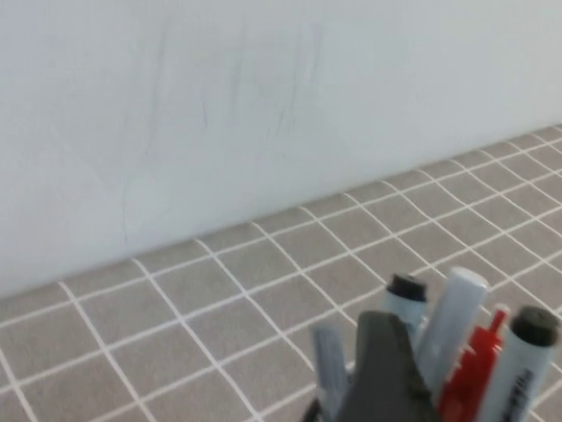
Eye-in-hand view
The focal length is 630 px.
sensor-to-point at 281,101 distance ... 16.6 inches
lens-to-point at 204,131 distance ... 15.5 inches
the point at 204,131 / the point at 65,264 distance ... 4.6 inches
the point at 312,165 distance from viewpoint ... 18.9 inches
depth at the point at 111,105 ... 13.5 inches
